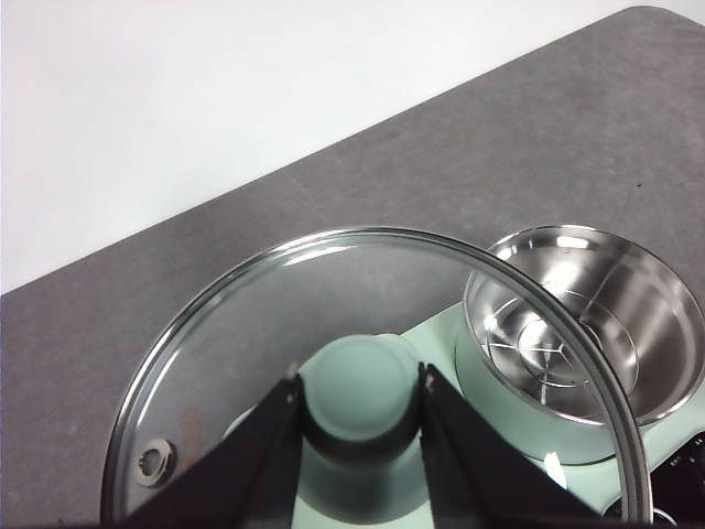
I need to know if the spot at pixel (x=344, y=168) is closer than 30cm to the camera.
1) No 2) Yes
1)
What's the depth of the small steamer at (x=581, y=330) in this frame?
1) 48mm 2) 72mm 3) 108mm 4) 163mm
4)
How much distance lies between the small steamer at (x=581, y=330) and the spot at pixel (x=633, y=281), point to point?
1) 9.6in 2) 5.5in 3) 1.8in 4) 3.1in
1)
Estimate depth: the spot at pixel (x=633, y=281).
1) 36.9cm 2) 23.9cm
1)
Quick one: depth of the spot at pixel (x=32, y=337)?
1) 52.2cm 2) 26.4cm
1)
